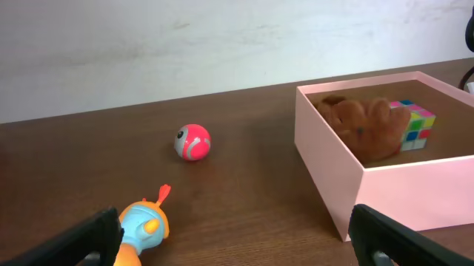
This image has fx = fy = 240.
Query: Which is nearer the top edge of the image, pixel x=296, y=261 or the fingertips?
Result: the fingertips
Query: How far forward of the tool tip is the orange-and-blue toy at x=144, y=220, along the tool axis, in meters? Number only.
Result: 0.112
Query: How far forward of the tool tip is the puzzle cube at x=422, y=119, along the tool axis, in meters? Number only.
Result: 0.236
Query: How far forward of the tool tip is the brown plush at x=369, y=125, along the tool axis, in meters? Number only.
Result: 0.222
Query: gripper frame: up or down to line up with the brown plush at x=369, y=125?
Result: down
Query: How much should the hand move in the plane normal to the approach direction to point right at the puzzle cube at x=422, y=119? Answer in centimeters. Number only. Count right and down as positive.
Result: [25.6, 5.5]
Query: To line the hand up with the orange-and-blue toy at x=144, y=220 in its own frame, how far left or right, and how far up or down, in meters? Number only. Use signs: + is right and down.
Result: [-0.097, 0.118]
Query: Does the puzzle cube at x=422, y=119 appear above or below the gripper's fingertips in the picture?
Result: above
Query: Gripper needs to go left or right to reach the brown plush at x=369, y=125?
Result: right
